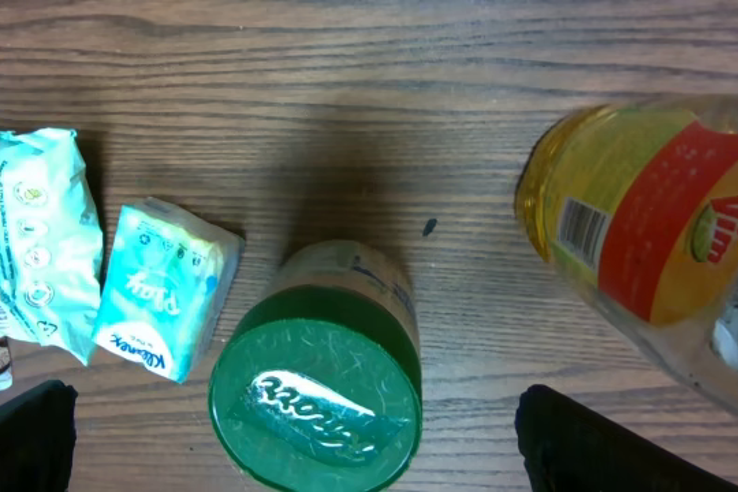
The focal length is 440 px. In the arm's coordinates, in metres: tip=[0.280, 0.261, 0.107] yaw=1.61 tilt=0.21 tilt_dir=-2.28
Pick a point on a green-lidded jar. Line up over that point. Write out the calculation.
Green-lidded jar: pixel (317, 397)
Going straight down, the gripper lands at: (323, 340)
Offset right in the image: about -0.001 m
Offset up in the image: about -0.018 m
Image right, in the arm's axes = (cos(yaw), sin(yaw)) = (cos(1.61), sin(1.61)) = (-0.039, 0.999)
Image up, in the arm's axes = (-sin(yaw), cos(yaw)) = (-0.999, -0.039)
Move = offset right * image right + offset up * image up = -0.001 * (-0.039, 0.999) + (-0.018) * (-0.999, -0.039) = (0.018, 0.000) m
Goal = tip + move = (0.280, 0.261) + (0.018, 0.000) = (0.298, 0.261) m
Length of the move = sqrt(0.018^2 + 0.000^2) = 0.018 m
Lined up before the move (within 0.02 m)? 0.018 < 0.02, so yes
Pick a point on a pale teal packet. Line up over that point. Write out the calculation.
Pale teal packet: pixel (26, 234)
Going straight down, the gripper lands at: (323, 340)
Offset right in the image: about -0.143 m
Offset up in the image: about 0.008 m
Image right, in the arm's axes = (cos(yaw), sin(yaw)) = (cos(1.61), sin(1.61)) = (-0.039, 0.999)
Image up, in the arm's axes = (-sin(yaw), cos(yaw)) = (-0.999, -0.039)
Move = offset right * image right + offset up * image up = -0.143 * (-0.039, 0.999) + 0.008 * (-0.999, -0.039) = (-0.002, -0.143) m
Goal = tip + move = (0.280, 0.261) + (-0.002, -0.143) = (0.278, 0.118) m
Length of the move = sqrt((-0.002)^2 + (-0.143)^2) = 0.143 m
Lined up before the move (within 0.02 m)? 0.143 >= 0.02, so no
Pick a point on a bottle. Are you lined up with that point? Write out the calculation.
Bottle: pixel (630, 205)
Going straight down, the gripper lands at: (323, 340)
Offset right in the image: about 0.074 m
Offset up in the image: about 0.040 m
Image right, in the arm's axes = (cos(yaw), sin(yaw)) = (cos(1.61), sin(1.61)) = (-0.039, 0.999)
Image up, in the arm's axes = (-sin(yaw), cos(yaw)) = (-0.999, -0.039)
Move = offset right * image right + offset up * image up = 0.074 * (-0.039, 0.999) + 0.040 * (-0.999, -0.039) = (-0.043, 0.072) m
Goal = tip + move = (0.280, 0.261) + (-0.043, 0.072) = (0.237, 0.333) m
Length of the move = sqrt((-0.043)^2 + 0.072^2) = 0.084 m
Lined up (within 0.02 m)? 0.084 >= 0.02, so no
